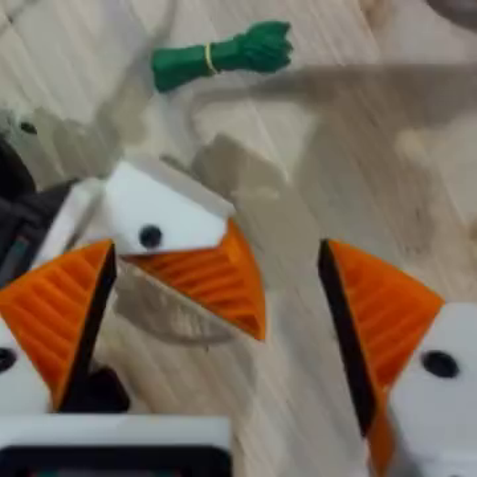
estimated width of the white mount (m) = 0.050
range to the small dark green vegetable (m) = 0.325
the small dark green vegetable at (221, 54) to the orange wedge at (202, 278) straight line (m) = 0.180
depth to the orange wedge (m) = 0.212
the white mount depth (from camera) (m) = 0.194
